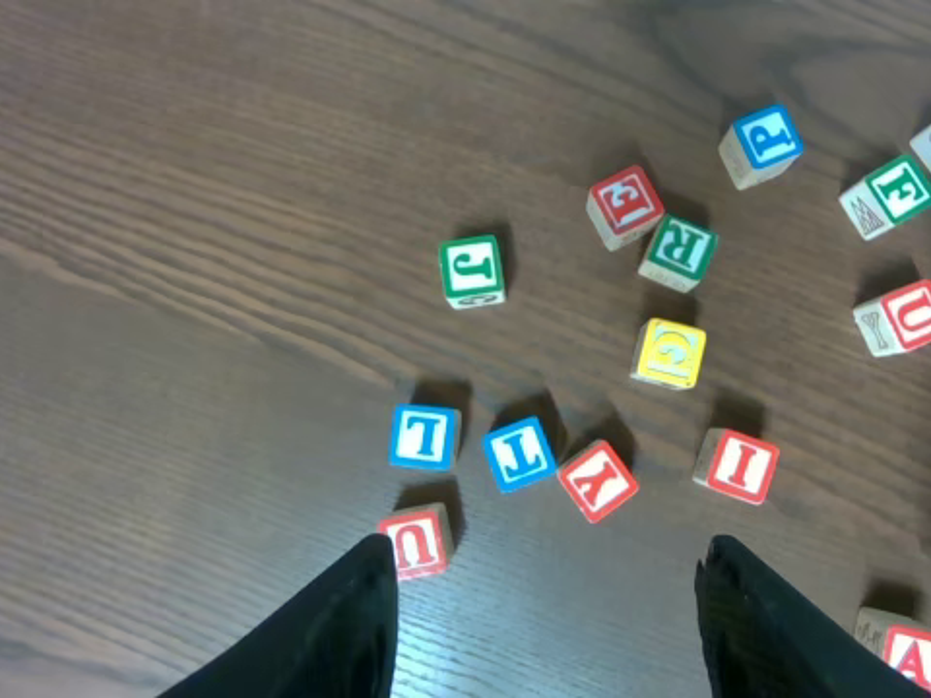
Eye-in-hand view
Query: Starting at the blue block located at [514, 444] and applying the offset to the yellow block located at [666, 355] twice, on which side of the yellow block located at [666, 355] do you land, right or left? Answer in JSON.
Result: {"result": "right"}
Query: The yellow block located at [666, 355] lands on which side, left or right, if the image is flipped side-to-side? Answer in JSON.
Result: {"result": "left"}
Query: If objects are stored in an array ordered by image column, with index 0 at the left, which gets the last index: the cube located at [902, 320] or the blue block located at [514, 444]? Answer in JSON.
Result: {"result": "the cube"}
